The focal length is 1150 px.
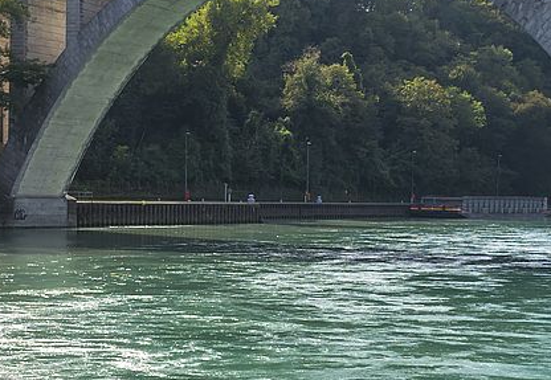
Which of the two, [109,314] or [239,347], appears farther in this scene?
[109,314]

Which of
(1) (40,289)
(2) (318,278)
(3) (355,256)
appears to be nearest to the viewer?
(1) (40,289)

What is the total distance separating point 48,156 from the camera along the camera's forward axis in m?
50.1

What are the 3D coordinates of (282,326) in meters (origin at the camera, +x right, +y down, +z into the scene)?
(0.10, 1.91, 16.19)

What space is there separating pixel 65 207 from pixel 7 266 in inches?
1009

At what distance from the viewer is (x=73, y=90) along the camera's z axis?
160ft

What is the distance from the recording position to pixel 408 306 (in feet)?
64.0

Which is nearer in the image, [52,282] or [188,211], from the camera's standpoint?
[52,282]

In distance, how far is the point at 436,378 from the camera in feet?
39.3

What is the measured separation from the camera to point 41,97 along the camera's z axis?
1928 inches

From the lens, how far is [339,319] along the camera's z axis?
56.4ft

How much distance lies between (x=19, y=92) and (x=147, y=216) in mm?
9853

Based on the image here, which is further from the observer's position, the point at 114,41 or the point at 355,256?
the point at 114,41

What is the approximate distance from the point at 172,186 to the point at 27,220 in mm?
30200

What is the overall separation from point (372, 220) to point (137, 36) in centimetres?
3064

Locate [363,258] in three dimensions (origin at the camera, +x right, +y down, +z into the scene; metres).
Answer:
(2.49, 1.96, 32.90)

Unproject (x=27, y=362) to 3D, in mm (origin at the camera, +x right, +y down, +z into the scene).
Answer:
(-2701, 1874, 12374)

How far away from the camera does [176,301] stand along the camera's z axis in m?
19.4

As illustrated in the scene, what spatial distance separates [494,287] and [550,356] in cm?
1039

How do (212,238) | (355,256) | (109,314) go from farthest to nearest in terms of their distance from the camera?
(212,238) > (355,256) > (109,314)

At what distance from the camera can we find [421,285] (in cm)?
2401

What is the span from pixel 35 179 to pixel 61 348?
37640 millimetres

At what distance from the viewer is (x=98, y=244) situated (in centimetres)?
3687
